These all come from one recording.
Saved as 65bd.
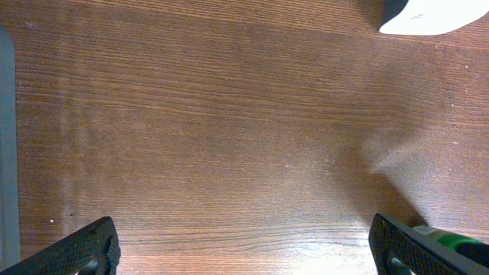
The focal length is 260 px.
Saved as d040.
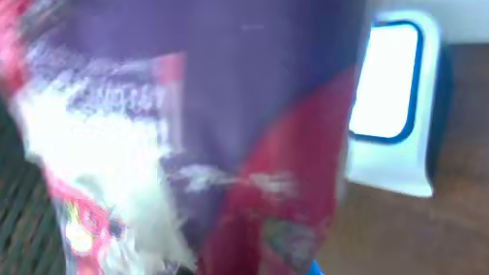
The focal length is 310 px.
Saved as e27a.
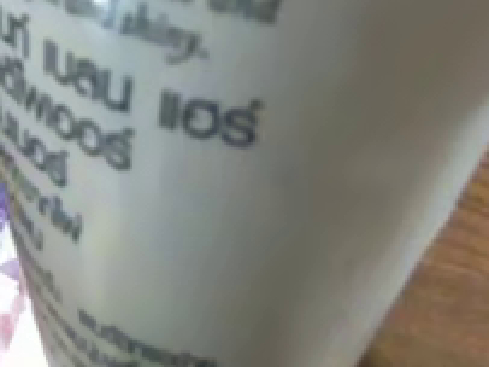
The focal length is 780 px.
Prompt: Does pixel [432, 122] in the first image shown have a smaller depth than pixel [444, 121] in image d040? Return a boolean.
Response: false

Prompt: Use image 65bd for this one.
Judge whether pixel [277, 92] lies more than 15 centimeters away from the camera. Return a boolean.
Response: true

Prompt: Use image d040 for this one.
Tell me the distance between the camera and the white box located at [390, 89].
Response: 22.1 centimeters

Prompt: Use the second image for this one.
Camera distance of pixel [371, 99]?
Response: 22.9 centimeters

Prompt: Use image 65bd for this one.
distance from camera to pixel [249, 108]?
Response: 29.6 centimeters

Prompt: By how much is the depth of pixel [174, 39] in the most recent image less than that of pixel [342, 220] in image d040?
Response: 23.8 centimeters

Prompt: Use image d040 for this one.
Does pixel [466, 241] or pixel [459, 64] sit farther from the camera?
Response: pixel [459, 64]

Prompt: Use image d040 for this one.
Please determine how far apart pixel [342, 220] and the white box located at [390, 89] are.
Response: 12.7 centimeters

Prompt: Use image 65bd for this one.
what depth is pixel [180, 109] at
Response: 28.7 centimeters

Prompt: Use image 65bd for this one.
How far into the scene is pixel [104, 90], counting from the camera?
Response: 27.5 centimeters

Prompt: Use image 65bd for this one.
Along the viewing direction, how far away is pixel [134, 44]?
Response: 27.1 centimeters

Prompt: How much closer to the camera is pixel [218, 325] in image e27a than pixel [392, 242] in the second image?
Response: 19.5 centimeters

